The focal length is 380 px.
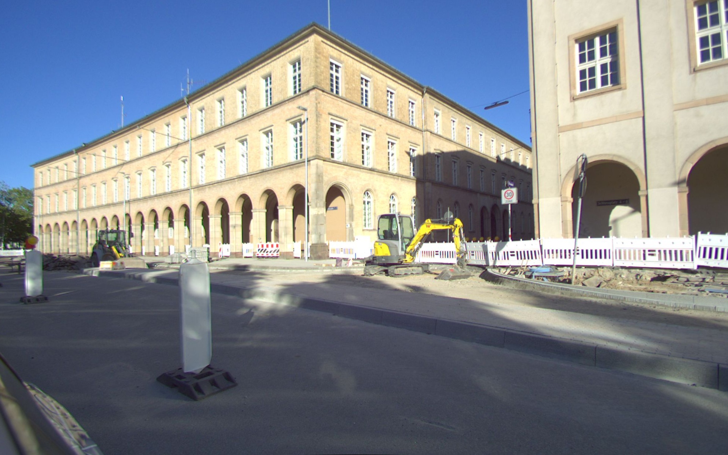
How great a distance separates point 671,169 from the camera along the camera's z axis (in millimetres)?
11783

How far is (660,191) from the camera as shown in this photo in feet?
39.2

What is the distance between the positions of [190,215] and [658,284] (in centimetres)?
3822

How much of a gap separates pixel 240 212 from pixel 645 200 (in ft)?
81.3

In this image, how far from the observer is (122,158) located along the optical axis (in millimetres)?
42006

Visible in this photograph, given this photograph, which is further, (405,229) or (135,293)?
(405,229)

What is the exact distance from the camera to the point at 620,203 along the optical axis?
1502 centimetres

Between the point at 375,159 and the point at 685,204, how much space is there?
1804 centimetres

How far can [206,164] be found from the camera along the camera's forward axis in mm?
31281

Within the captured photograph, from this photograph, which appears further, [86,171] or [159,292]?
[86,171]

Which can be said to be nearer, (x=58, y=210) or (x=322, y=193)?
(x=322, y=193)

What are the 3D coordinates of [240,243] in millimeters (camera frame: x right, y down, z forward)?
(-8976, 1269, 28789)

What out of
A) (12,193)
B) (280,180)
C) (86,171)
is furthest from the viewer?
(12,193)

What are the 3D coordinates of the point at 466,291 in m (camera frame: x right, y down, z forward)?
(2.82, 1.66, 9.90)

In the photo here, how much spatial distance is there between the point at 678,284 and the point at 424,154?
23.9m

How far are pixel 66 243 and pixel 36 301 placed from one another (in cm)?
5538

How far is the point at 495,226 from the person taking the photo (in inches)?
1880

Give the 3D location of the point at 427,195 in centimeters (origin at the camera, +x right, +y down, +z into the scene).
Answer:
(574, -249, 3165)

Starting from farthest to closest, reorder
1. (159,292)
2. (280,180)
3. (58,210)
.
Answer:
(58,210)
(280,180)
(159,292)

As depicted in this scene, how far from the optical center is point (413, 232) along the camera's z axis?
48.7 feet

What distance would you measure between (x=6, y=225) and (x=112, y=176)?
4448 cm

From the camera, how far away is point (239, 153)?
1119 inches

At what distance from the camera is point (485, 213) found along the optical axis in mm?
41457
